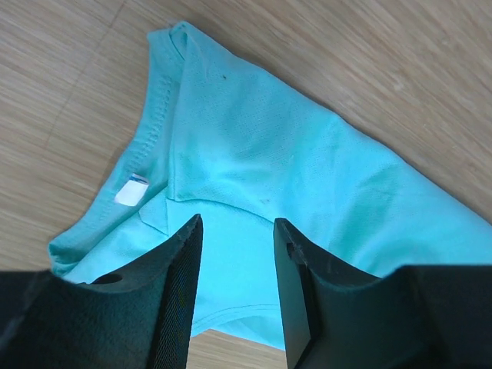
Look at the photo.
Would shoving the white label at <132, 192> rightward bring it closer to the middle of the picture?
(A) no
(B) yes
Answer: (B) yes
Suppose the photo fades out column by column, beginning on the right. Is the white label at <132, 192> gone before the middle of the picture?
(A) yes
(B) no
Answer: (B) no
